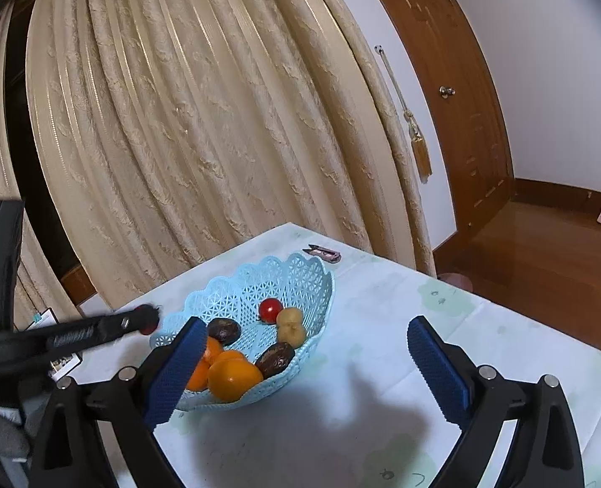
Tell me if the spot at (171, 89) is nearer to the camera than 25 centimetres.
no
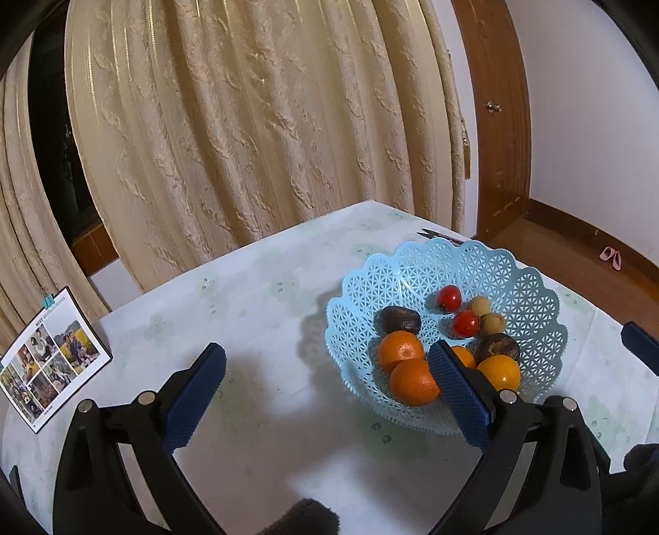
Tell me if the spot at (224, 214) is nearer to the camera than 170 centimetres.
yes
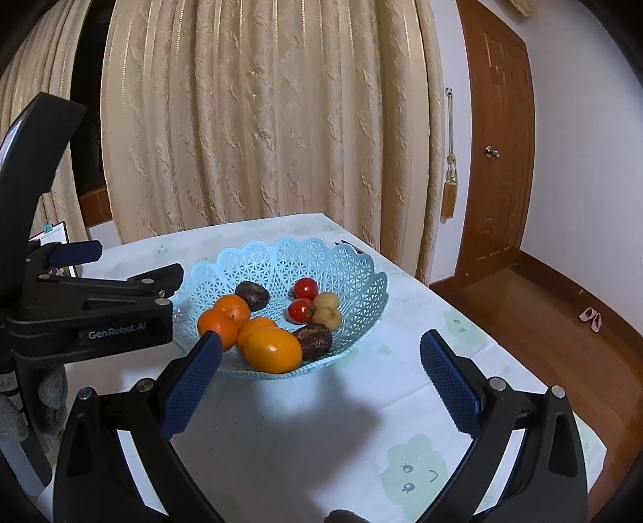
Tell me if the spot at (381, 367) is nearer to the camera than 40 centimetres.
yes
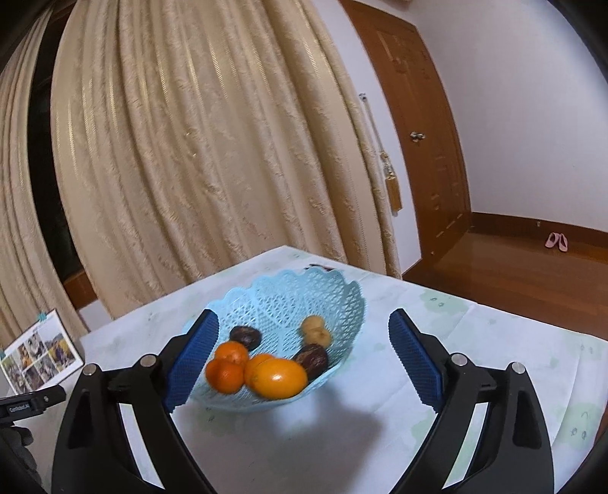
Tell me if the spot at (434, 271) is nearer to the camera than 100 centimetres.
no
